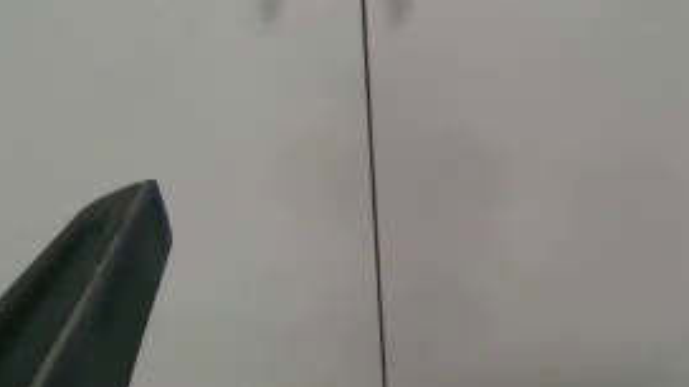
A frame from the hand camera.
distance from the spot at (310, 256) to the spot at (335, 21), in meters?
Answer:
0.201 m
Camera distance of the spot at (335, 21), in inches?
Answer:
21.3 in
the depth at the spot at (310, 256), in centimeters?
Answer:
65.9 cm
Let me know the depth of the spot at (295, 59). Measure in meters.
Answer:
0.559 m
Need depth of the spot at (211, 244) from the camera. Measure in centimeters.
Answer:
66.0 cm
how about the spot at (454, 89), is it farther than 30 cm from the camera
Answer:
yes
